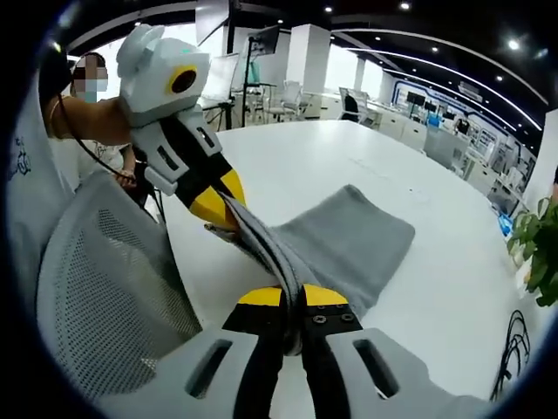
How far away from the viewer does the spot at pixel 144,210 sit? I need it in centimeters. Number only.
24.7

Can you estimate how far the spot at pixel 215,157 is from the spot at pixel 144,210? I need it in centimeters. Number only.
20.5

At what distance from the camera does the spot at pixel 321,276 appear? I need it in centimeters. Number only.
23.2

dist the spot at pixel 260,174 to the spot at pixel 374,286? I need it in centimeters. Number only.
35.2

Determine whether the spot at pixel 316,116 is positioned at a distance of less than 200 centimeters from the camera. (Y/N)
N

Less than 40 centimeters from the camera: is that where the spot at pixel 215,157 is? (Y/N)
Y

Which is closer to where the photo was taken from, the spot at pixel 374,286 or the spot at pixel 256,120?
spot at pixel 374,286

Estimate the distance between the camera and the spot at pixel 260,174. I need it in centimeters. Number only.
44.9

